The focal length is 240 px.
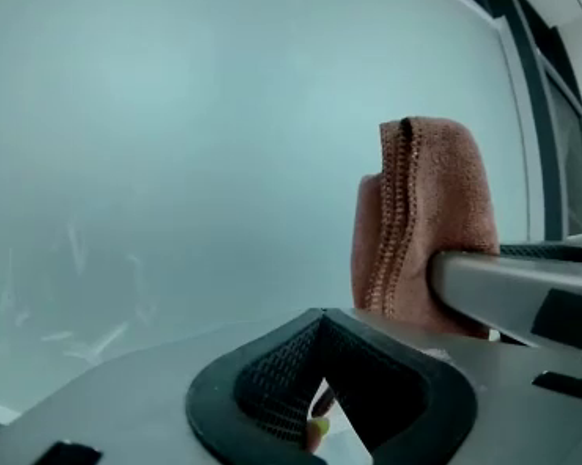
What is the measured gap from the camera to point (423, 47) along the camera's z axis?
42.0 centimetres

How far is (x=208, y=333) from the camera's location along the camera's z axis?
0.333m

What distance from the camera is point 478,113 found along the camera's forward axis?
484mm

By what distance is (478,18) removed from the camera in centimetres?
49.7

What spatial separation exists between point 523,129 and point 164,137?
1.043 meters

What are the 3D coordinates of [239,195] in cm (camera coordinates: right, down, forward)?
(-7.4, -5.2, 33.9)

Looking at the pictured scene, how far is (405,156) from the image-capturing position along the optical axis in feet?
0.298

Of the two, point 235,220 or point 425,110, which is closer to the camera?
point 235,220

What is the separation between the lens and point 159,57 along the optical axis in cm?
28.7

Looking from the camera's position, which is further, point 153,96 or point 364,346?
point 153,96

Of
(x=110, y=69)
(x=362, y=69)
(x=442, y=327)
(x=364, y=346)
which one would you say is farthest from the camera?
(x=362, y=69)

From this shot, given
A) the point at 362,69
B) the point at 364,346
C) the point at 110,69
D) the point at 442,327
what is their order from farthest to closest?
the point at 362,69, the point at 110,69, the point at 442,327, the point at 364,346

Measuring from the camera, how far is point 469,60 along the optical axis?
47.2cm

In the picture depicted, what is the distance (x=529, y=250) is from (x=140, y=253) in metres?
0.397

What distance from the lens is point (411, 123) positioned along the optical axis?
0.085 meters

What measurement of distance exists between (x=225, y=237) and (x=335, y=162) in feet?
0.694

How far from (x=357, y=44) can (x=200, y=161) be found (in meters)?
0.383

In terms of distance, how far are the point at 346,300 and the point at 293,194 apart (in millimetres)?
202

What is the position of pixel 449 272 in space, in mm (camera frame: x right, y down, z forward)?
(70, 20, 95)

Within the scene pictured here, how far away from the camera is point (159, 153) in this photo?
30.4 cm

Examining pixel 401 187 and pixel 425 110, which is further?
pixel 425 110

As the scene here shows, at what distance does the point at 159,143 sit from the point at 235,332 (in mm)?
288

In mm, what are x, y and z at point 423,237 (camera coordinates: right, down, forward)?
(60, 4, 99)
